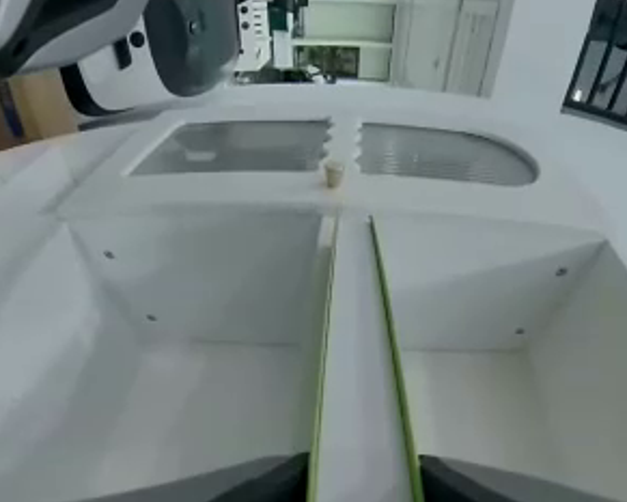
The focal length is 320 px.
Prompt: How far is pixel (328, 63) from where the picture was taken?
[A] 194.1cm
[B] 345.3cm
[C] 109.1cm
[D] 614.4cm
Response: D

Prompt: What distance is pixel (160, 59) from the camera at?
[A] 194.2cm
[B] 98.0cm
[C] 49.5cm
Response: B

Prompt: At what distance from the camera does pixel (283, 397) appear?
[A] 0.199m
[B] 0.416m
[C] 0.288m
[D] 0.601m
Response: B

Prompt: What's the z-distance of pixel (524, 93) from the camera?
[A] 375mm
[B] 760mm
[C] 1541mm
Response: C

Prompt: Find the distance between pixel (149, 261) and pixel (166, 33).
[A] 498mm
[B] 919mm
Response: B

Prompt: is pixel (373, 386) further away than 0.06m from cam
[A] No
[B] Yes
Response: B

